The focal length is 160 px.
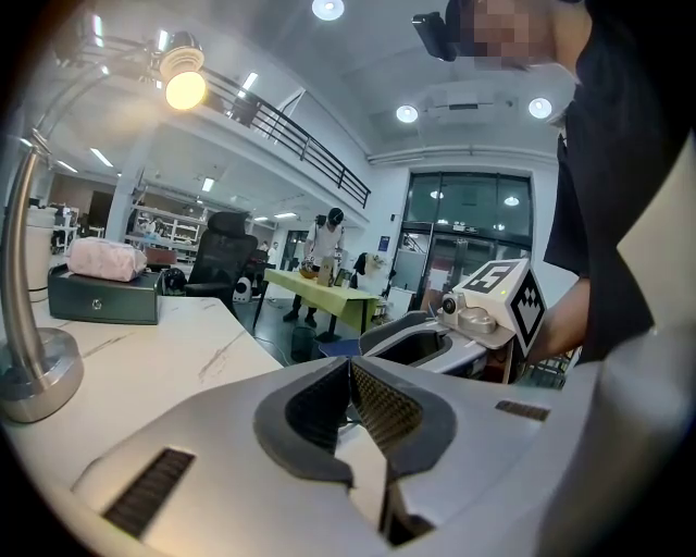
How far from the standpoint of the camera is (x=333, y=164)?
3.686 meters

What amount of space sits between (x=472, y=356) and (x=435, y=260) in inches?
179.45

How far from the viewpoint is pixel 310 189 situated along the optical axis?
3.172 m

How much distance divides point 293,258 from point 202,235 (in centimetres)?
528.7

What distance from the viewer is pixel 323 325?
243.2 cm

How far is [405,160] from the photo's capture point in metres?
4.107

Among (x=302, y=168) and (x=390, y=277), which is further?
(x=390, y=277)

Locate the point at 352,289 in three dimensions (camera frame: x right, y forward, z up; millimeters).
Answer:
(61, 1795, -133)

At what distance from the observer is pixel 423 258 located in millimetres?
4210

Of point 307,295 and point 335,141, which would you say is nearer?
point 307,295

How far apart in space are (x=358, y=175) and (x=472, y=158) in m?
3.312

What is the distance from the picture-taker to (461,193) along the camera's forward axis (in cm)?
372.4

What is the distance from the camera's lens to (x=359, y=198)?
4.802 m

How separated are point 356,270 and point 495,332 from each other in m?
4.722

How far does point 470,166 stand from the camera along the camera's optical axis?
3.307m

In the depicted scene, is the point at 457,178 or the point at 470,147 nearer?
the point at 470,147

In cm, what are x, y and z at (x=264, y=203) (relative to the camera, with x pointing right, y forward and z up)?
(-250.0, 443.0, 224.5)
